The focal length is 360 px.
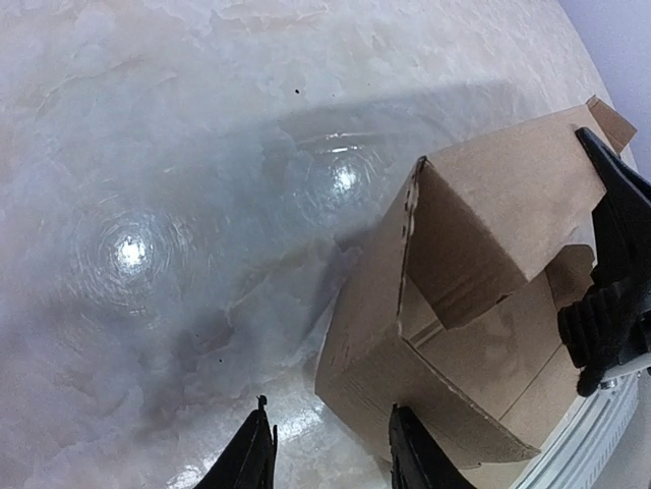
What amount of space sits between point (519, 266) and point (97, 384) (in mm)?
165

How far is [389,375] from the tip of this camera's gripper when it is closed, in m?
0.022

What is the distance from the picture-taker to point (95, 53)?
142 mm

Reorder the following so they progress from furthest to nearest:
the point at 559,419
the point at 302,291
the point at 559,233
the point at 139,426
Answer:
the point at 559,419 > the point at 302,291 > the point at 139,426 > the point at 559,233

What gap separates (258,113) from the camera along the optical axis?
176 millimetres

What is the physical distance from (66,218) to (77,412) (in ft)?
0.277

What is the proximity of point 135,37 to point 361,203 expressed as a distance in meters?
0.156

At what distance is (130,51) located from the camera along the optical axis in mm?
150

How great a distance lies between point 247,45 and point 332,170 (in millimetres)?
88

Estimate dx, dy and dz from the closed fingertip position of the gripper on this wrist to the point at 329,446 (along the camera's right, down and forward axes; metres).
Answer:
(0.000, 0.051, 0.068)

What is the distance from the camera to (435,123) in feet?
0.752

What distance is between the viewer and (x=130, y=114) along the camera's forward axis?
147 millimetres

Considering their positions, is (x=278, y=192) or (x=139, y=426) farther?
(x=278, y=192)

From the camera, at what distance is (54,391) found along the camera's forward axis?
0.375 feet

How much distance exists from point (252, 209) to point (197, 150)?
0.039 meters

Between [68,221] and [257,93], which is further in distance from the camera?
[257,93]

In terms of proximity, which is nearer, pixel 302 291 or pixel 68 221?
pixel 68 221

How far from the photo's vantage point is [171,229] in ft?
0.489

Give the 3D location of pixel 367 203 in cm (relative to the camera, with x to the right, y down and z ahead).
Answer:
(2.2, -2.3, 19.4)

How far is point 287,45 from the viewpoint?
190mm

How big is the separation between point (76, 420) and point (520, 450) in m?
0.168

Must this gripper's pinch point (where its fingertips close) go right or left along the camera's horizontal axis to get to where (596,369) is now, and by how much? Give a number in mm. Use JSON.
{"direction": "right", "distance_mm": 77}

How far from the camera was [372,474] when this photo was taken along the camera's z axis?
0.169 meters

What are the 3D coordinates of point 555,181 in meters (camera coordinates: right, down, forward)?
(0.089, -0.025, 0.118)

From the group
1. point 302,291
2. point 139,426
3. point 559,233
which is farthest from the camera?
point 302,291

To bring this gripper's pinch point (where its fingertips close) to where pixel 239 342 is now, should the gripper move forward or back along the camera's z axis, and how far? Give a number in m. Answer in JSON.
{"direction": "forward", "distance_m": 0.060}

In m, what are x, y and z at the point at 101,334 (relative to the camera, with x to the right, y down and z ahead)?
(-0.096, 0.038, 0.129)
